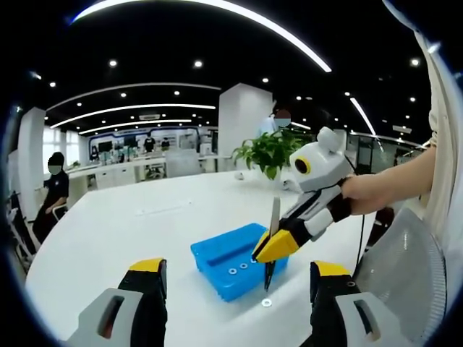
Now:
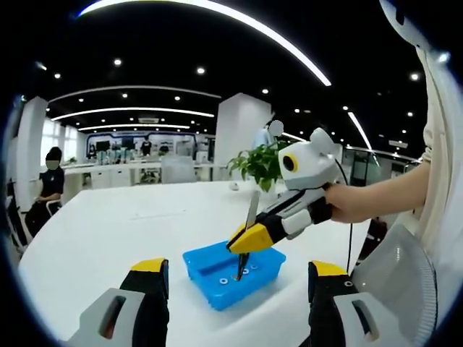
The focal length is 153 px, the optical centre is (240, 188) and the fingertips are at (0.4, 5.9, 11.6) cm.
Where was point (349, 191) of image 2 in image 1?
[362, 182]
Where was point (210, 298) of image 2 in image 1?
[219, 289]
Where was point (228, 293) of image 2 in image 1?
[237, 284]
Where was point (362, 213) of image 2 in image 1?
[375, 203]
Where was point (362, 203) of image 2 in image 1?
[374, 193]
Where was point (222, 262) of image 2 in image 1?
[231, 251]
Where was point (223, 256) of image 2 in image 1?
[232, 245]
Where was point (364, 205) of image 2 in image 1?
[377, 195]
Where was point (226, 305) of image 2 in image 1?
[235, 296]
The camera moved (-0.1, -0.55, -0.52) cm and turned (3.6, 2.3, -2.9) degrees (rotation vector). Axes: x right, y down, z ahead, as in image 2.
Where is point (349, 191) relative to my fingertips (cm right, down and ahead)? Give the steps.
Same point in image 1: (362, 182)
Lens distortion: too large to triangulate
Estimated depth ≈ 17.0 cm
Right of the camera ≈ 14.9 cm
Down from the camera ≈ 0.5 cm
From the fingertips = (right, down, depth) - fingertips = (14.9, 0.5, 17.0) - (0.4, 5.9, 11.6) = (14.5, -5.4, 5.4) cm
Between the fingers? no
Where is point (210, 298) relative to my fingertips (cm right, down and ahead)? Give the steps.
Same point in image 1: (219, 289)
Lens distortion: too large to triangulate
Estimated depth ≈ 18.2 cm
Right of the camera ≈ -4.5 cm
Down from the camera ≈ 16.4 cm
From the fingertips = (right, down, depth) - fingertips = (-4.5, 16.4, 18.2) - (0.4, 5.9, 11.6) = (-4.9, 10.5, 6.6) cm
Between the fingers? no
